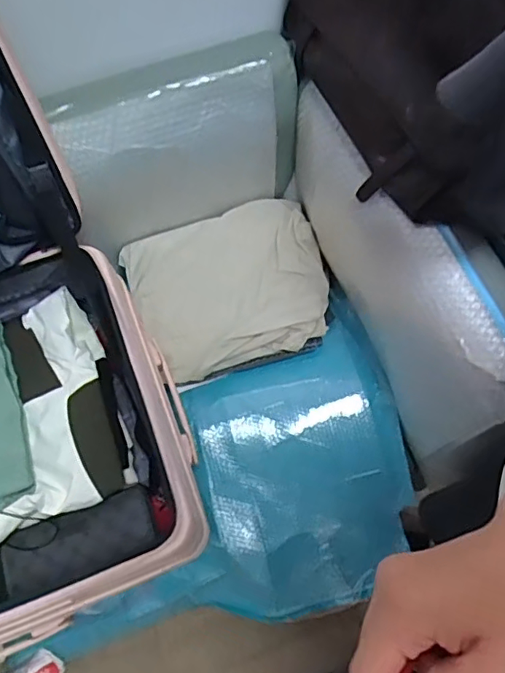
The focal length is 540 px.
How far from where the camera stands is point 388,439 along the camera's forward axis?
2.693 ft

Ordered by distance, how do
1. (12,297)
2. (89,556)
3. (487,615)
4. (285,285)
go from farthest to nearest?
(285,285), (12,297), (89,556), (487,615)

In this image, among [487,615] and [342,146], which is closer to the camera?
[487,615]

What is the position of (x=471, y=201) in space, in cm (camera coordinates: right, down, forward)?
(19.7, -12.1, 48.8)

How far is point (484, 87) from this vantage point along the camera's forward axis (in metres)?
0.357

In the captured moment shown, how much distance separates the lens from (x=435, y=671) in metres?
0.264

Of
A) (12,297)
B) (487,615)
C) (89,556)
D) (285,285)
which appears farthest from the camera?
(285,285)

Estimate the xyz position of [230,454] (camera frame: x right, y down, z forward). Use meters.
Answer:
(-0.033, 0.176, 0.812)

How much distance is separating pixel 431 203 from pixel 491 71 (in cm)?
26.8

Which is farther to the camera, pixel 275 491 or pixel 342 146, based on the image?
pixel 275 491

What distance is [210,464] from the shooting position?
807mm

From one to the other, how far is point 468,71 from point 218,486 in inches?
24.40

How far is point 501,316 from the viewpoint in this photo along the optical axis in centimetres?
58.1

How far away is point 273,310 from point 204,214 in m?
0.192

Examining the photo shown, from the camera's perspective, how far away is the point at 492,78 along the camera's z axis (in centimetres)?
34.8

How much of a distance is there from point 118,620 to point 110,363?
369 millimetres

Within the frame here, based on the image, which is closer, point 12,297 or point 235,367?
point 12,297

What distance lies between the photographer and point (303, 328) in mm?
842

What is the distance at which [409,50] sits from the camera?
1.963 ft

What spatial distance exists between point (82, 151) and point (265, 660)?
101.0 centimetres

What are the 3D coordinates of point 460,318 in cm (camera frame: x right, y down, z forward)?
(22.8, -2.0, 59.6)

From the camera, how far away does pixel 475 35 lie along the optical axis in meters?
0.548

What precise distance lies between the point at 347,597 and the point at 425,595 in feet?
1.904
